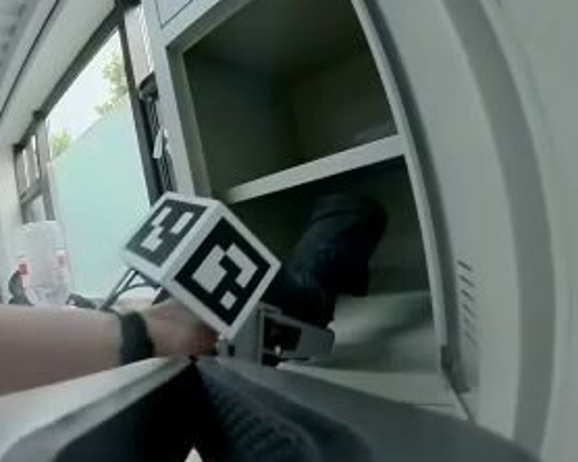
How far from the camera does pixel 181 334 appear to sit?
21.0 centimetres

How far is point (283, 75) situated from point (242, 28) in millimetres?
258

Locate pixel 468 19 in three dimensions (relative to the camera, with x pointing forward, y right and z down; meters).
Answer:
(0.109, 0.077, -0.080)

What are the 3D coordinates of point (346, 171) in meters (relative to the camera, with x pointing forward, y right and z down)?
(0.341, 0.062, -0.062)

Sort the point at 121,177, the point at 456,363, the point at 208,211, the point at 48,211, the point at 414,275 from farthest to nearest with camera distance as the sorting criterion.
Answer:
the point at 48,211, the point at 121,177, the point at 414,275, the point at 456,363, the point at 208,211

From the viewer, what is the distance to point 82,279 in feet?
7.018

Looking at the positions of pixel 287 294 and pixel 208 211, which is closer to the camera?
pixel 208 211

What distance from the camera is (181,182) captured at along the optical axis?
0.376 m

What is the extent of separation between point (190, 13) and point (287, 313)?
0.365 m

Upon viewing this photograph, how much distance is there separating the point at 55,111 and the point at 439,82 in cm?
297.1

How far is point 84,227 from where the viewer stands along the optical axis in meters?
1.983

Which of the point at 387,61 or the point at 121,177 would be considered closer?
the point at 387,61

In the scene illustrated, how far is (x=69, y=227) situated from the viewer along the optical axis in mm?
2117

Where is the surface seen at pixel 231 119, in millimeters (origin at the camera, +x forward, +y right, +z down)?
(460, -84, -172)

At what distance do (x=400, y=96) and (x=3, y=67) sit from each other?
2977 mm

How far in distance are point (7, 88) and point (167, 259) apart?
118.87 inches

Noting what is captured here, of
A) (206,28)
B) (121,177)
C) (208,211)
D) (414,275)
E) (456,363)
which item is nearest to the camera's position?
(208,211)

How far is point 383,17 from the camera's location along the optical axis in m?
0.230

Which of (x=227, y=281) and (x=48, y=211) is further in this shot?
(x=48, y=211)

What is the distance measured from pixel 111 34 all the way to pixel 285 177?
196.5 centimetres

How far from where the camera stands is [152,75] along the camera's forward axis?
130.9cm

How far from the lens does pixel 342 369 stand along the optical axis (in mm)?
313

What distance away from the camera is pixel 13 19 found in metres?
1.351
